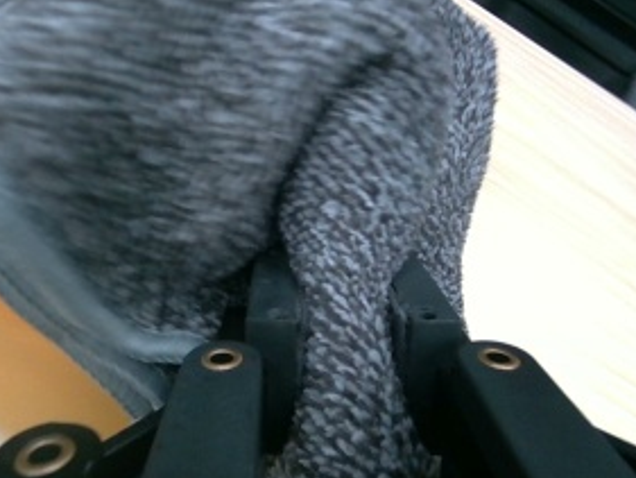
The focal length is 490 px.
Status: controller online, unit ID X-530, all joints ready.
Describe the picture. A black gripper with brass-coloured rings pinches a fuzzy grey cloth above a pale surface, with an orange area at the lower left.
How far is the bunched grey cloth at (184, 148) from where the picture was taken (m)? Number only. 0.090
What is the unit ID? The unit ID is X-530.
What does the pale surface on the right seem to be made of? Light wood or wood laminate
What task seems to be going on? A gripper seems to be picking up or handling a cloth.
